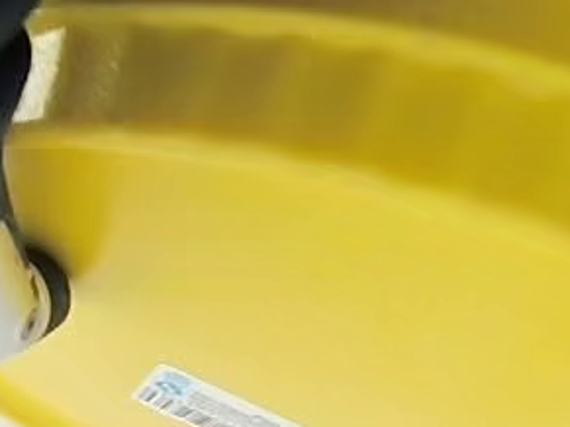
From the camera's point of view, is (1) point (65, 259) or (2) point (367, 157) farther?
(1) point (65, 259)

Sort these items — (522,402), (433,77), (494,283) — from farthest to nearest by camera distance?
(522,402)
(494,283)
(433,77)

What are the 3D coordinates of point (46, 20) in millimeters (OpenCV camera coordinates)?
(-30, -24, 73)

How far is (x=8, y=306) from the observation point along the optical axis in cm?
9.3

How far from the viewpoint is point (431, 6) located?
64mm

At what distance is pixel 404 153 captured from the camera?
0.211 feet

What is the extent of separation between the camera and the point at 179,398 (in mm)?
163

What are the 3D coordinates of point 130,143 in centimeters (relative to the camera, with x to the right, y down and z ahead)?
(-1.9, -0.8, 7.3)

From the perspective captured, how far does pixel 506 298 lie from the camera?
99mm

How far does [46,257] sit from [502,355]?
0.289 feet

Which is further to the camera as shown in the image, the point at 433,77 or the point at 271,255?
the point at 271,255

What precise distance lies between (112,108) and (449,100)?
1.48 inches

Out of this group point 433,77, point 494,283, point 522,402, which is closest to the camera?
point 433,77

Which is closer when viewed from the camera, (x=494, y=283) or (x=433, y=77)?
(x=433, y=77)

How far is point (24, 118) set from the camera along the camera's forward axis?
0.08m

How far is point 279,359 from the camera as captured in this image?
0.14 meters

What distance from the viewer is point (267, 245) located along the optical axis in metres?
0.10

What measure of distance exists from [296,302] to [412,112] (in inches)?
2.35

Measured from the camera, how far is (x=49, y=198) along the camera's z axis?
0.11 m

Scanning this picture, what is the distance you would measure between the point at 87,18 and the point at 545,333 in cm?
8.1

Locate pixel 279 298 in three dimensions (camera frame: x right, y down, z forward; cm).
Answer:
(-0.1, 1.6, 11.8)

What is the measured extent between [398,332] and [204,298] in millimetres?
36

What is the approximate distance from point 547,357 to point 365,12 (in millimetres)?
70
